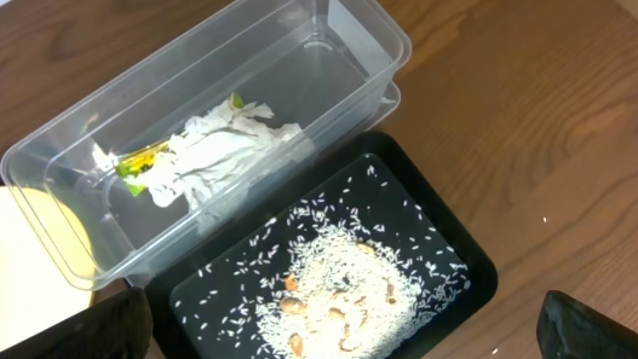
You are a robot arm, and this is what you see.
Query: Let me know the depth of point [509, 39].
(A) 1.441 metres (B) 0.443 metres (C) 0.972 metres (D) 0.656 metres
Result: B
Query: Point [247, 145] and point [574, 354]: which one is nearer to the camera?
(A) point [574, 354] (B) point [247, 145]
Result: A
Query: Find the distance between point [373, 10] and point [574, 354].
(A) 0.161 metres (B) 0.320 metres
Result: B
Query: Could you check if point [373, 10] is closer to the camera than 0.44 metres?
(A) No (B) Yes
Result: B
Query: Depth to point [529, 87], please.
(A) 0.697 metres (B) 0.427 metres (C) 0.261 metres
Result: B
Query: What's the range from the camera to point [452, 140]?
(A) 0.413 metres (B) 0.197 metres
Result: A
